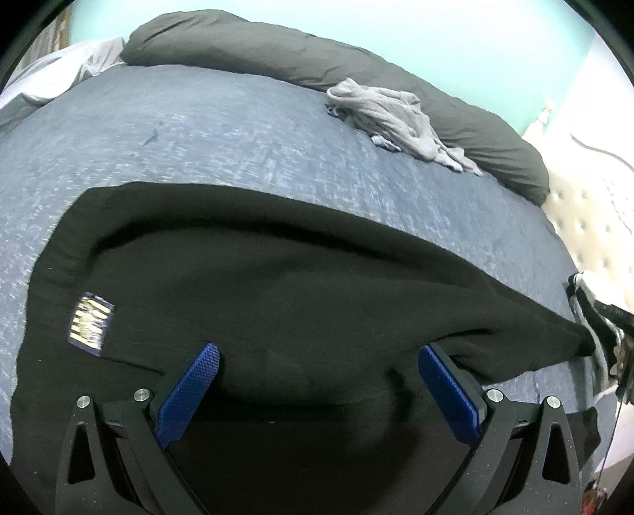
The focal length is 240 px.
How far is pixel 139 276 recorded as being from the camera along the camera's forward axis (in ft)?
0.403

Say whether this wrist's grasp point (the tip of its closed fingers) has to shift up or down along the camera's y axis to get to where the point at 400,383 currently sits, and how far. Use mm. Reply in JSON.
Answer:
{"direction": "down", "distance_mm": 39}

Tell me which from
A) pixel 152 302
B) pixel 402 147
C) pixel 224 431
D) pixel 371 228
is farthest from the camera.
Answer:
pixel 402 147

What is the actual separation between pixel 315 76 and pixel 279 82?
0.338ft

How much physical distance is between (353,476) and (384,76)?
0.875m

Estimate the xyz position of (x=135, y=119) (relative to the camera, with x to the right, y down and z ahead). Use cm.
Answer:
(-29.6, -24.4, 25.6)

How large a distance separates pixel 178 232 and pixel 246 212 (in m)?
0.050

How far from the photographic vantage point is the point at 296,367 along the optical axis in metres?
0.126

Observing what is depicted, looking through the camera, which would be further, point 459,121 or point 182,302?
point 459,121

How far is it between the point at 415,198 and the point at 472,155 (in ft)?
1.865

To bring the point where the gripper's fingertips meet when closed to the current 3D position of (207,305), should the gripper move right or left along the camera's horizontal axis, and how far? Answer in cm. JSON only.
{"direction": "left", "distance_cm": 6.5}

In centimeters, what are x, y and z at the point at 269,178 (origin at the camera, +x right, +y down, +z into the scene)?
(-5.4, -10.2, 25.8)

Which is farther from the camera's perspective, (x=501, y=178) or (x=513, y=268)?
(x=501, y=178)

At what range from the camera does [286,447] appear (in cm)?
10.1

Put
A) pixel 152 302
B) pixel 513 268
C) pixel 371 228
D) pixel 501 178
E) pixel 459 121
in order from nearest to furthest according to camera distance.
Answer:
pixel 152 302 → pixel 371 228 → pixel 513 268 → pixel 459 121 → pixel 501 178

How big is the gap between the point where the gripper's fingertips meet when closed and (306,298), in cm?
2.9

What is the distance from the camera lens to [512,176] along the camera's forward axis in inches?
26.77

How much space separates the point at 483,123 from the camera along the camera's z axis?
62.9 cm

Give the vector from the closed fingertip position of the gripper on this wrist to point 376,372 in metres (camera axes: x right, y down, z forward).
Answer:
(0.036, 0.029, 0.007)

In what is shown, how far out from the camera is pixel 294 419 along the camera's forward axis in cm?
11.4

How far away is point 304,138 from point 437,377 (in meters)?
0.367

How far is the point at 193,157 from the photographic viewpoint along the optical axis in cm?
23.9

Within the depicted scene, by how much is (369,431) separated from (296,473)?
4.9 cm

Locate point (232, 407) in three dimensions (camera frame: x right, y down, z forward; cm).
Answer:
(-4.5, 7.3, 10.9)

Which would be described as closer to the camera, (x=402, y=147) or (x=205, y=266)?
(x=205, y=266)

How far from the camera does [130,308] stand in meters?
0.112

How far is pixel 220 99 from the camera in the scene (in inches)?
14.27
